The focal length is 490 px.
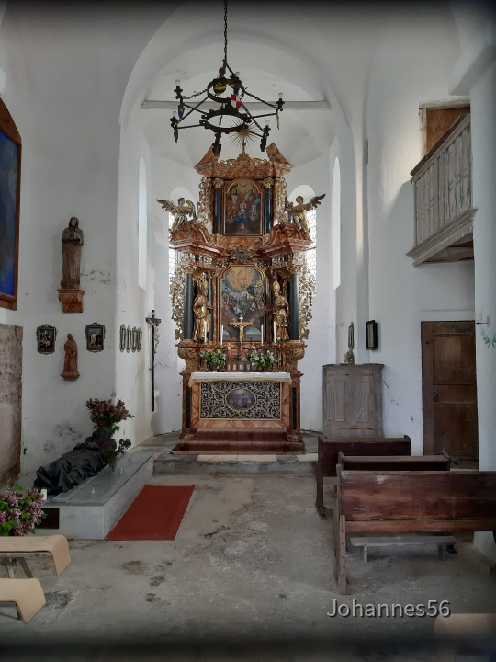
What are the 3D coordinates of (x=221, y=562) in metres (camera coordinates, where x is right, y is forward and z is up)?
(-0.23, 4.23, -1.99)

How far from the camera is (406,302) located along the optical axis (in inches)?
270

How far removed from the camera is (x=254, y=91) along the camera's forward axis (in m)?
11.0

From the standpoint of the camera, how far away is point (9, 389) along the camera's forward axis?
24.4 feet

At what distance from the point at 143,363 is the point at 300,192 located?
5917 mm

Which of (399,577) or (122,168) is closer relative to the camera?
(399,577)

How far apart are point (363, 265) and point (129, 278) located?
13.7 ft

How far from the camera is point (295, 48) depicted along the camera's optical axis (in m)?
8.89

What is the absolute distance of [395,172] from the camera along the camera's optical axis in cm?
721

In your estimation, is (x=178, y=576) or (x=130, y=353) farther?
(x=130, y=353)

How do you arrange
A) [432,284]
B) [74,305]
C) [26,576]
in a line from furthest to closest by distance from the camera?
[74,305], [432,284], [26,576]

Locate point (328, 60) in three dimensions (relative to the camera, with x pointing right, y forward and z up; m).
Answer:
(1.40, 8.55, 4.70)

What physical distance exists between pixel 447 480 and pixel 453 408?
322 centimetres

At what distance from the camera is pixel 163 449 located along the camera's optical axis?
909 centimetres

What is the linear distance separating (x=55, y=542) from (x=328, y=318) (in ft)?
28.7

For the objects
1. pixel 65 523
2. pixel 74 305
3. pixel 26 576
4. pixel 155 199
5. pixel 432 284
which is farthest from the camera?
pixel 155 199

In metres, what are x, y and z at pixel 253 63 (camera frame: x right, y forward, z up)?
(0.10, 9.62, 5.21)

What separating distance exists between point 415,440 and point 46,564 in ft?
15.5

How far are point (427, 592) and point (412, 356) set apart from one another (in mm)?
3673

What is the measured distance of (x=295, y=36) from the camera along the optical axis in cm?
852

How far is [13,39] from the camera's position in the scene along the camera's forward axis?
7.04 m

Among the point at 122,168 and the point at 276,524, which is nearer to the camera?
the point at 276,524

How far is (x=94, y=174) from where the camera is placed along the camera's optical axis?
26.7 feet
